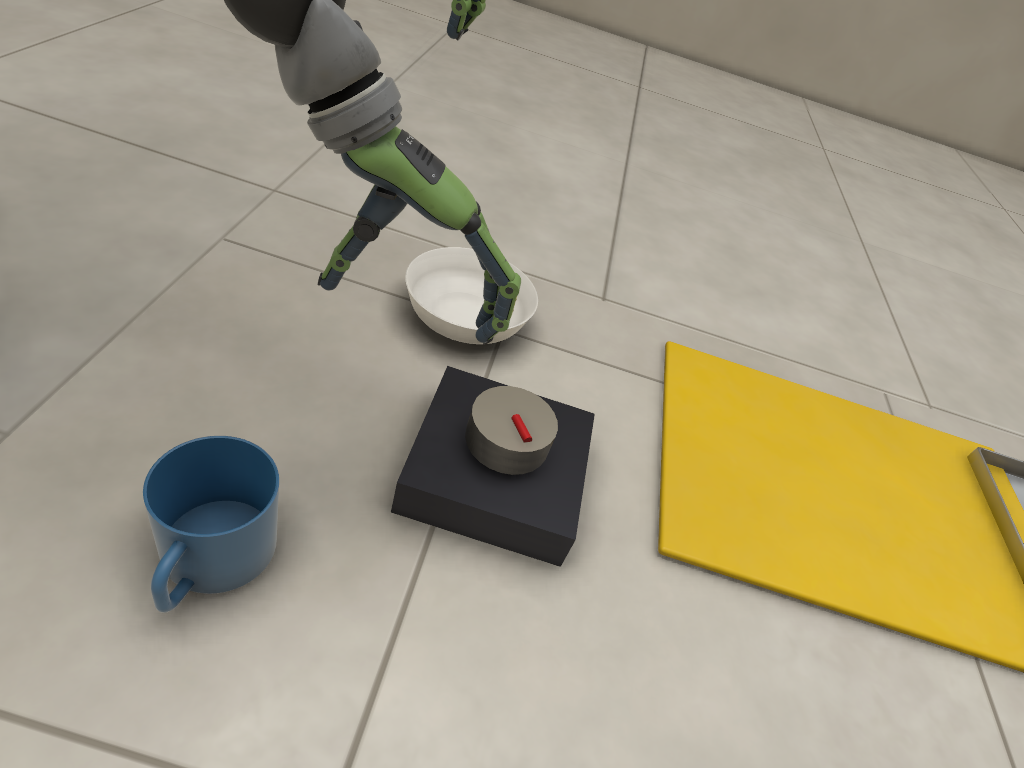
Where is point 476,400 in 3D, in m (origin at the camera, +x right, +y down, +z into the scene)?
(-0.036, 0.017, 0.674)

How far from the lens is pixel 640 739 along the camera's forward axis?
1.850 feet

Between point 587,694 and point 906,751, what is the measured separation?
1.022 feet

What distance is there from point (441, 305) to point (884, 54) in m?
2.204

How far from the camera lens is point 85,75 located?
1.260 meters

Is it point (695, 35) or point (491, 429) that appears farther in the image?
point (695, 35)

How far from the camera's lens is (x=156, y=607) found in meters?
0.503

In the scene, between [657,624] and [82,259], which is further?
[82,259]

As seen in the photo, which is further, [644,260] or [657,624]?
[644,260]

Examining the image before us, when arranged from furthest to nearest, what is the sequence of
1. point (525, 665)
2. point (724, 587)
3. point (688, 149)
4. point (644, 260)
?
point (688, 149) > point (644, 260) > point (724, 587) > point (525, 665)

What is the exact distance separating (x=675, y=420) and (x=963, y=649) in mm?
389

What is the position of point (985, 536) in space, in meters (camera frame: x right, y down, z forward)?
(0.603, 0.194, 0.841)

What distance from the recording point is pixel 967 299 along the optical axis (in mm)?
1512

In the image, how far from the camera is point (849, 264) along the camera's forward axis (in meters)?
1.491

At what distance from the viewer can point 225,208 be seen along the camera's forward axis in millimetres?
1065

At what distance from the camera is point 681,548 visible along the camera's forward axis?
70.5 centimetres

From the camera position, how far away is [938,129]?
2399 mm

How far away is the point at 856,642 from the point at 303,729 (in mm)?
551

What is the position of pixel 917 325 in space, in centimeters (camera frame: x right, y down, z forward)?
(83.6, -12.1, 136.0)

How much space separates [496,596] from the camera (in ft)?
2.056

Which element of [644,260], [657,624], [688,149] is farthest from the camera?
[688,149]

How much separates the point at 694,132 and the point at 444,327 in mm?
1360

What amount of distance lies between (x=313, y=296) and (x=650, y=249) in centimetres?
71.3
